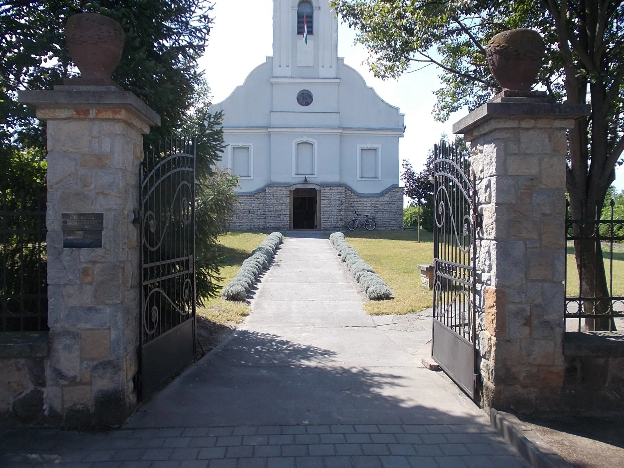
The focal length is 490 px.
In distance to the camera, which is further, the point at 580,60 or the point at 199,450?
the point at 580,60

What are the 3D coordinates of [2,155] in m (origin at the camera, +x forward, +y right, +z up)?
(5.12, -3.20, 0.82)

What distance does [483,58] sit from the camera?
7645mm

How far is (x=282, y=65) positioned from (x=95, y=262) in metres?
27.5

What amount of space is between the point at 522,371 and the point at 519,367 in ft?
0.14

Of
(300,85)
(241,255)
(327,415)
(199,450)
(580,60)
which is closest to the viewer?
(199,450)

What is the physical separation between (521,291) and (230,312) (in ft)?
18.5

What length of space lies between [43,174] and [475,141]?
15.1 feet

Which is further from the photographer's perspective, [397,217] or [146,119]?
[397,217]

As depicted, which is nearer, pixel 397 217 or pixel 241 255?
pixel 241 255

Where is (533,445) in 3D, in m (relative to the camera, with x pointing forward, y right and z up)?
(3.66, 1.64, -1.57)

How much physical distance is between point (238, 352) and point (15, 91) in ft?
13.5

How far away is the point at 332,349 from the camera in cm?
671

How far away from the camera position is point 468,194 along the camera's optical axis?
488 centimetres

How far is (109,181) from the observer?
4.18 m

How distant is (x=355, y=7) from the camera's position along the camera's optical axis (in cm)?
819

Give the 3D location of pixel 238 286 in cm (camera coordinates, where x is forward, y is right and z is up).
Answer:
(1034, -154, -109)

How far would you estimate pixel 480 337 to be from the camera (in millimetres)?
4582

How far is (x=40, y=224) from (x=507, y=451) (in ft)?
14.1

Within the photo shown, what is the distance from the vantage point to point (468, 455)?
12.3 feet

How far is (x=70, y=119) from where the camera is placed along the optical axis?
4.19 m

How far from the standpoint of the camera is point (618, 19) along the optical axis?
6.74 meters

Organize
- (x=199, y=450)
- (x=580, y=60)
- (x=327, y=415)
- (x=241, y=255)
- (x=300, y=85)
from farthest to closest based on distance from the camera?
(x=300, y=85), (x=241, y=255), (x=580, y=60), (x=327, y=415), (x=199, y=450)
